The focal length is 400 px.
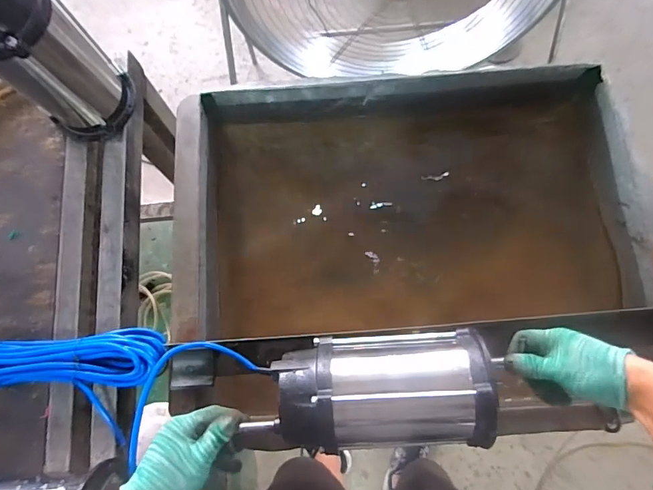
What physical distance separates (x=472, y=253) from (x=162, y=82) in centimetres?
143.0

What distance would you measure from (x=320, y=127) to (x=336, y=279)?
1.004 ft

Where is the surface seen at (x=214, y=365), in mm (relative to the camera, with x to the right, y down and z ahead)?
(-161, 176, 577)

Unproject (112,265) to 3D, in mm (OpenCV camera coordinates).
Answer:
(-330, 34, 632)

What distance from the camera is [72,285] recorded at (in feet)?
2.077

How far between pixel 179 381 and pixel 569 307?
2.117ft

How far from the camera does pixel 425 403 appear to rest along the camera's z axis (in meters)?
0.444

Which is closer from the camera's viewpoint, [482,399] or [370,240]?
[482,399]

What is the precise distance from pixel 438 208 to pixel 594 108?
31.3cm

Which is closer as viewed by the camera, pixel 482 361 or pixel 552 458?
pixel 482 361

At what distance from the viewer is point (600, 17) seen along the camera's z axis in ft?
5.198

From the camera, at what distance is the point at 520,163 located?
2.466 feet

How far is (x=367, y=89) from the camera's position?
0.706 meters

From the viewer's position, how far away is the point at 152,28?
66.56 inches

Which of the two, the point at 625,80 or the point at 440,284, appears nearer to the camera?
the point at 440,284

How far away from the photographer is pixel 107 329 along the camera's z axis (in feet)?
1.979

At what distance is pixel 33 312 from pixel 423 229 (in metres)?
0.685

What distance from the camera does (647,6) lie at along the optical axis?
1.556 meters

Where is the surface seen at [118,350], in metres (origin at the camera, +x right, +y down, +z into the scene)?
(-0.285, 0.146, 0.553)

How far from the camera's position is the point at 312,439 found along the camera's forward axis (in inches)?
18.29

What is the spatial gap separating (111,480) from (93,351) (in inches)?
6.65

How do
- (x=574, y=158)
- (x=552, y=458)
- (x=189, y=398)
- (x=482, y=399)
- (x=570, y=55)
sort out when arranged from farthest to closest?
(x=570, y=55) → (x=552, y=458) → (x=574, y=158) → (x=189, y=398) → (x=482, y=399)

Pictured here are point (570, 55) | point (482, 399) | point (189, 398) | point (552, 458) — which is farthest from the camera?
point (570, 55)
